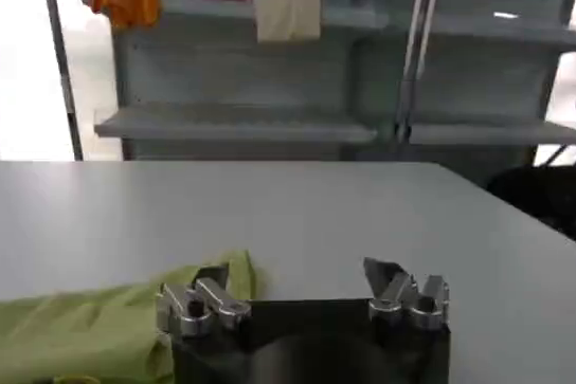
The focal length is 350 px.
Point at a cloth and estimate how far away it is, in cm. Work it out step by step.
Position in the image: (285, 13)
Edges: (255, 18), (320, 18)
Apparent size = 320 − 255 = 65 px
Physical size ≈ 19.0 cm
Depth = focal length × physical size ÷ apparent size = 350 × 19.0 ÷ 65 = 102.3 cm
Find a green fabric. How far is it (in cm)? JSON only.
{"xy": [22, 341], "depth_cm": 23.6}
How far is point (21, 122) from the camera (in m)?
1.561
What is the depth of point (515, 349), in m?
0.254
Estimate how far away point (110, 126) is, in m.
1.050
